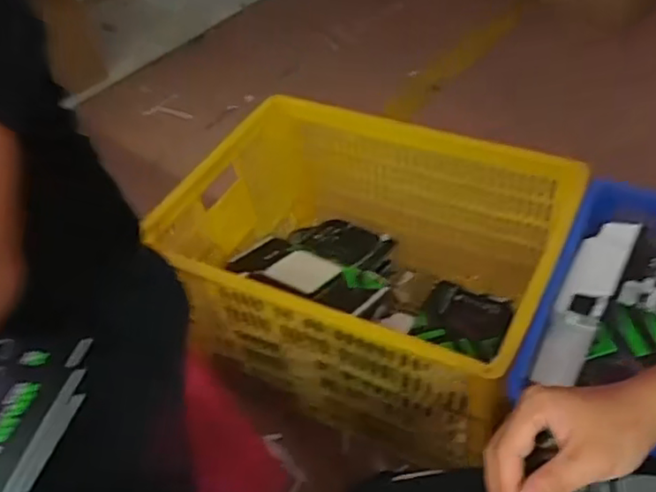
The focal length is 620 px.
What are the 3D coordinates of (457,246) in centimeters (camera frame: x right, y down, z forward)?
(29.9, 0.2, 140.7)

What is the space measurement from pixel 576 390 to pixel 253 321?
73.8 centimetres

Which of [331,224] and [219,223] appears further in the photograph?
[331,224]

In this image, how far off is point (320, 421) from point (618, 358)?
1.932 feet

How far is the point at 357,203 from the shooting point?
1441 millimetres

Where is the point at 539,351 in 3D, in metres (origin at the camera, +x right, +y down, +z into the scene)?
(0.319, 0.159, 0.911)

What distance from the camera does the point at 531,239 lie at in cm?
126.2

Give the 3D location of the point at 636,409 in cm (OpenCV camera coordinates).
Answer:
(20.8, 11.0, 40.2)

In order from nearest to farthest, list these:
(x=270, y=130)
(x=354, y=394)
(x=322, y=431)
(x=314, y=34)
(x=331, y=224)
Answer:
1. (x=354, y=394)
2. (x=322, y=431)
3. (x=270, y=130)
4. (x=331, y=224)
5. (x=314, y=34)

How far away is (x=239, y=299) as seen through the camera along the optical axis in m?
1.073

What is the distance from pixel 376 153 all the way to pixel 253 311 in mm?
495

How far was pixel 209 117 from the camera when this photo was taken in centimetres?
207.4

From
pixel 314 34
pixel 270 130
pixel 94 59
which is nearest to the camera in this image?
pixel 270 130

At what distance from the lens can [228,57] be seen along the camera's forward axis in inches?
88.41

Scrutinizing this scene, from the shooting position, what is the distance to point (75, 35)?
2.365 metres

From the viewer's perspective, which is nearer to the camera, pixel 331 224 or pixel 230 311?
pixel 230 311

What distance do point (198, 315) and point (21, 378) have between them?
0.699 meters

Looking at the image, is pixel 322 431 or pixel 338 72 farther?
pixel 338 72

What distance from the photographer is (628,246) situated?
976 millimetres

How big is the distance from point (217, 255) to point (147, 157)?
0.867 m

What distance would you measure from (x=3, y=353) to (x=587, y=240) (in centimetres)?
84.2

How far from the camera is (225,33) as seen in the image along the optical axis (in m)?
2.336

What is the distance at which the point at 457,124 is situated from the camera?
2770 mm
